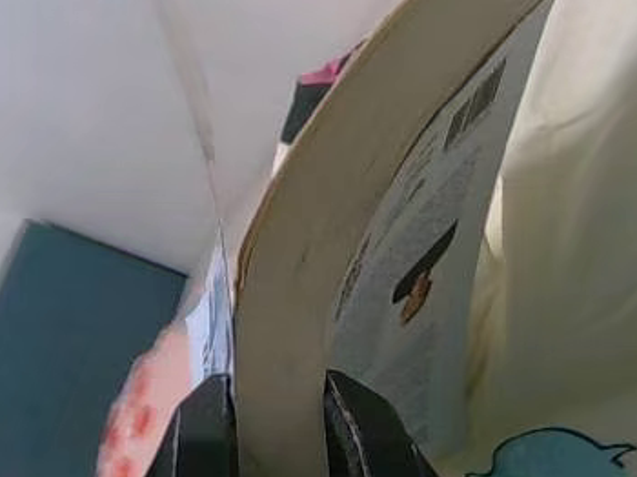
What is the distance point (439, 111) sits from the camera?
0.367 feet

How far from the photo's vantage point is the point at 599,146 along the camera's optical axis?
26.8 centimetres

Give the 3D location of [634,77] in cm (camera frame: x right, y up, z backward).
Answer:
(9.8, 5.0, -25.5)

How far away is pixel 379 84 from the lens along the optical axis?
0.355 ft

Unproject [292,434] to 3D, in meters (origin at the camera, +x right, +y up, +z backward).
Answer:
(-0.003, -0.024, -0.089)

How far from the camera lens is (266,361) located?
9.2cm

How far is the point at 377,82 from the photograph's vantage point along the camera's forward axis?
0.108 meters

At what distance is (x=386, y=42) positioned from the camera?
0.111m

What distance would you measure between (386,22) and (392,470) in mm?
66

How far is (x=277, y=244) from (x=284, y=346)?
13 mm

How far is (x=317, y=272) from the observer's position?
0.097 meters

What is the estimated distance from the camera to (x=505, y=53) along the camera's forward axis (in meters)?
0.125

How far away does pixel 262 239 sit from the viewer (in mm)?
95

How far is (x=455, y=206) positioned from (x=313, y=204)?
5.8cm

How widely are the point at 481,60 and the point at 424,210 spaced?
0.025m

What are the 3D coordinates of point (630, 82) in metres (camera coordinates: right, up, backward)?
(0.097, 0.048, -0.257)
